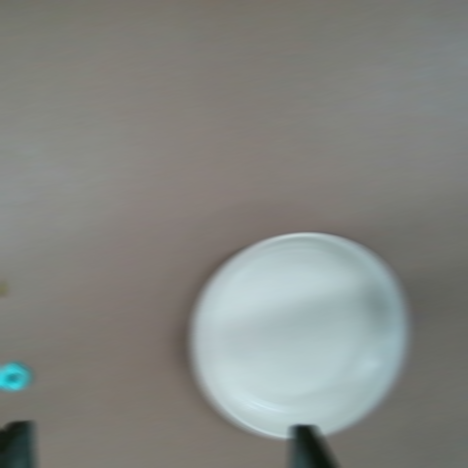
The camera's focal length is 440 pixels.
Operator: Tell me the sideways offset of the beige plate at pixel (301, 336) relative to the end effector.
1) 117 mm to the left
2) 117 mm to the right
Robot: 2) 117 mm to the right
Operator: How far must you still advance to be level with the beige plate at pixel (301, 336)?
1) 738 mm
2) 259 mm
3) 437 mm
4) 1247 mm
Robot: 2) 259 mm
